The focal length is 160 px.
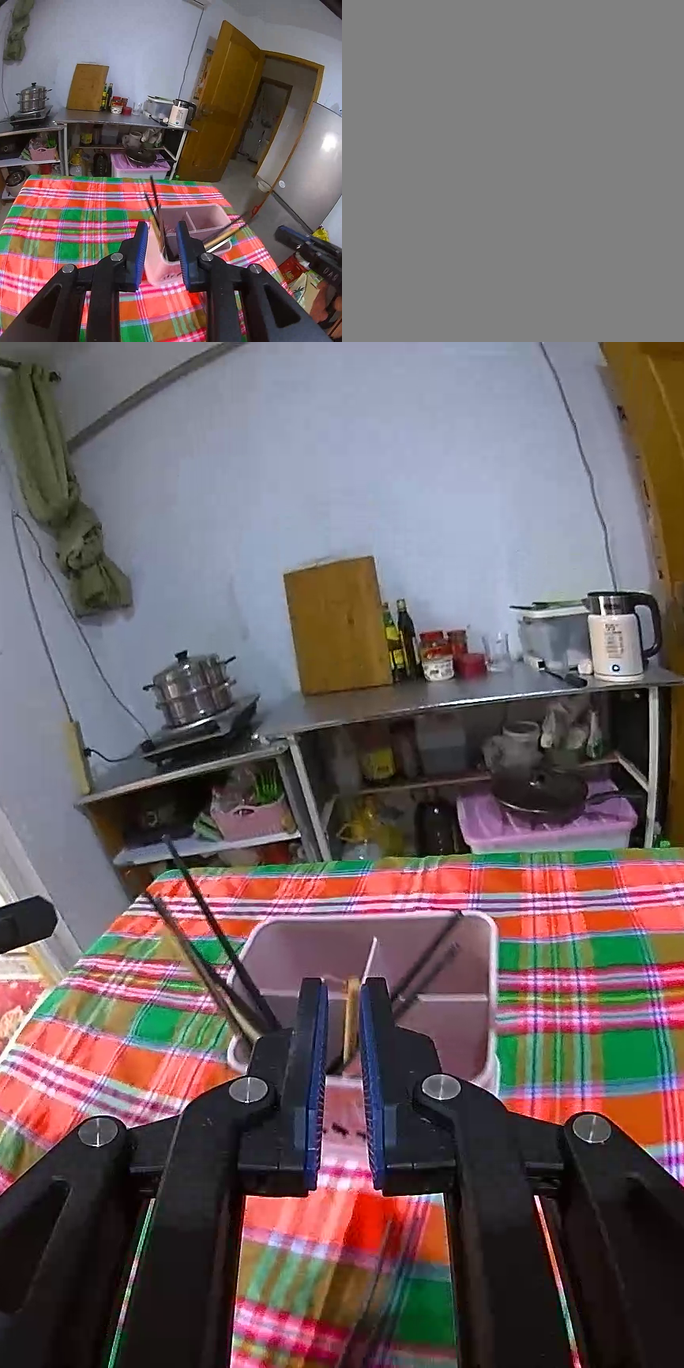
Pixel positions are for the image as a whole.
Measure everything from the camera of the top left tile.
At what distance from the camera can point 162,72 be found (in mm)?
1451

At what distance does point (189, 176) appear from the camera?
1.934 metres

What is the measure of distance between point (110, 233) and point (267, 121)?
13.860 feet

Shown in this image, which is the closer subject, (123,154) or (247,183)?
(123,154)

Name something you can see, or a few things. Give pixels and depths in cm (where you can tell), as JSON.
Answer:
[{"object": "wooden door", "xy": [220, 105], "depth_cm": 156.4}, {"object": "plaid tablecloth", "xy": [73, 224], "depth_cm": 32.3}, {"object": "fridge", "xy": [323, 163]}, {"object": "pink divided utensil holder", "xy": [191, 224], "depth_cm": 28.9}, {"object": "kettle", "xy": [179, 112], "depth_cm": 130.2}, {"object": "steamer pot", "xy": [32, 99]}]

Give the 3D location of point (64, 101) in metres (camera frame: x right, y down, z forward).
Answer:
(-0.975, -0.671, 1.171)

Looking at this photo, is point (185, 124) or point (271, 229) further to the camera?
point (185, 124)

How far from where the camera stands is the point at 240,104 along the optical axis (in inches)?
66.03

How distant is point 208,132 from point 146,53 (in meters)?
1.060

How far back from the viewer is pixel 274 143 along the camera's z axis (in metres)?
2.524

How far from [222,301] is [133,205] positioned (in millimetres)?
433

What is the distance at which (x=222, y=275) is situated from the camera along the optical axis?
2.39 inches

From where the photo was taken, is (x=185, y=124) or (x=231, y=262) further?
(x=185, y=124)

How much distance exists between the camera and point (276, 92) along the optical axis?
2.564 metres

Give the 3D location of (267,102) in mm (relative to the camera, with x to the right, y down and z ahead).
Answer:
(2153, -1561, 2917)

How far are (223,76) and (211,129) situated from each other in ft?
1.970

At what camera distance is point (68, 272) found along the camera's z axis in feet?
0.179

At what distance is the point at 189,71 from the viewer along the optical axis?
1.562 meters
